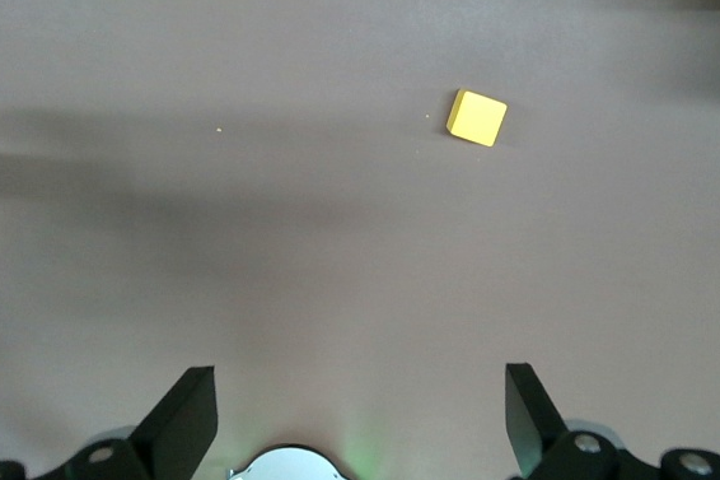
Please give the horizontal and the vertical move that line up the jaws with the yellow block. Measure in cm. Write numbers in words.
Ten centimetres to the right, then ten centimetres up
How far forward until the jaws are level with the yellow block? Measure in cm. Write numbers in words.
Thirty-nine centimetres
